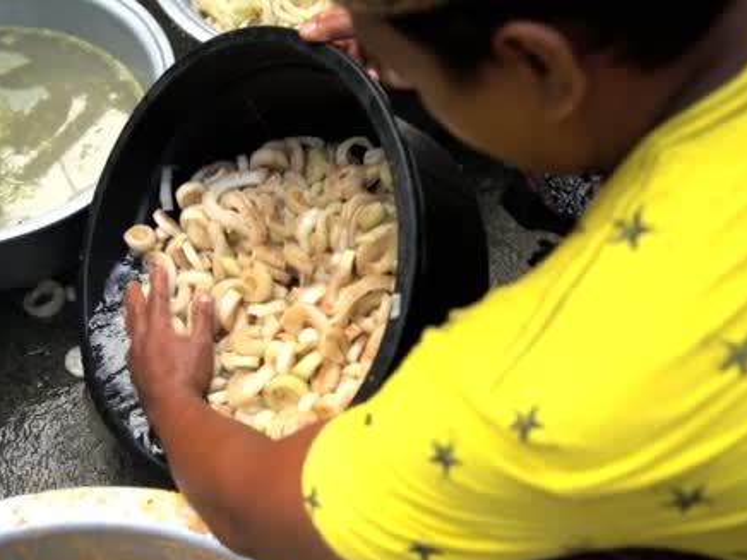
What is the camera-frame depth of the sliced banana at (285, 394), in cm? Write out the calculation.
Edge pixels: (262, 392), (308, 392)
Real span parallel to the image plane ≈ 5.3 cm
Span in the image = 308 − 262 = 46 px
Focal length ≈ 1170 px
Depth = focal length × real span / span in the image = 1170 × 5.3 / 46 = 134.8 cm
